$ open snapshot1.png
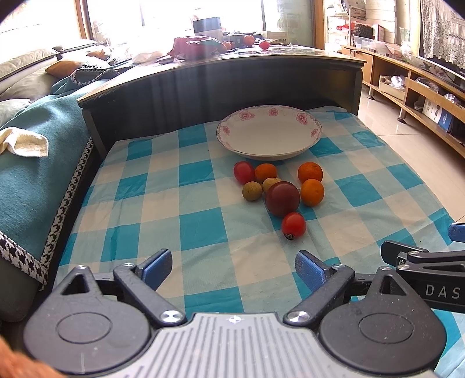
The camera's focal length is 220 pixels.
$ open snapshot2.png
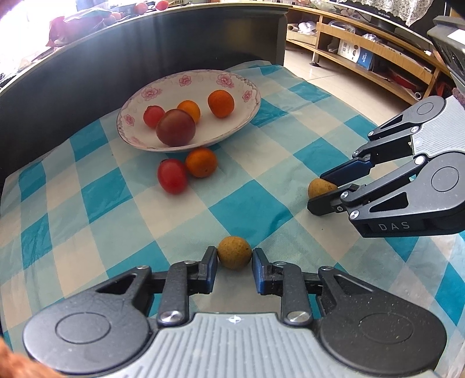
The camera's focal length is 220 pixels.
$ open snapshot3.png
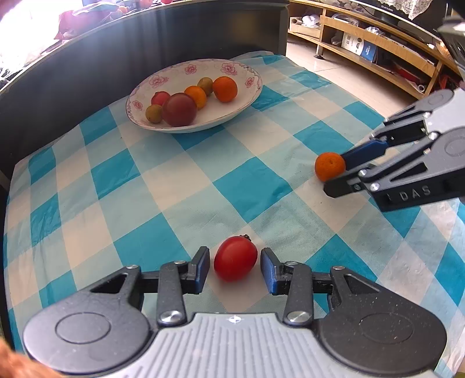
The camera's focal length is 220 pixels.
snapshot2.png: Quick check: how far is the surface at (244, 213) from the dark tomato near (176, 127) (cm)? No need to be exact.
11 cm
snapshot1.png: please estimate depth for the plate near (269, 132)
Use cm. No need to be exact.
39 cm
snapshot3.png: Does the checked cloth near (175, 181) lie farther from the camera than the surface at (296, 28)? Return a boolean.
false
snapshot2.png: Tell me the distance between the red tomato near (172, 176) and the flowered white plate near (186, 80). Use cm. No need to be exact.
19 cm
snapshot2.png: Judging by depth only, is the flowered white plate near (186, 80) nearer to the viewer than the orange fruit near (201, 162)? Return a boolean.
false
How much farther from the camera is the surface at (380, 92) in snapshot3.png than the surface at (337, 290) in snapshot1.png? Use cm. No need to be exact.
79 cm
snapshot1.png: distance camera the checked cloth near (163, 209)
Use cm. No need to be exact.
29 cm
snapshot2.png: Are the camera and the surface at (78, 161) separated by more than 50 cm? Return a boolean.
false
